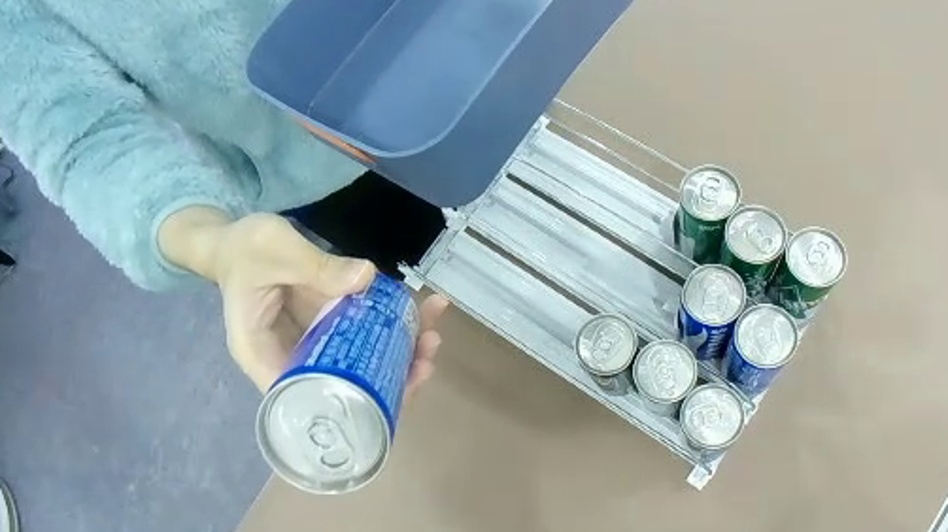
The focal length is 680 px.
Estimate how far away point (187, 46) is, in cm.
47.5
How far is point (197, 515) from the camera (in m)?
1.664
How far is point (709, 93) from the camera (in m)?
0.720
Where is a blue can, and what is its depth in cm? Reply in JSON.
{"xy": [765, 332], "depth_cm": 51.3}
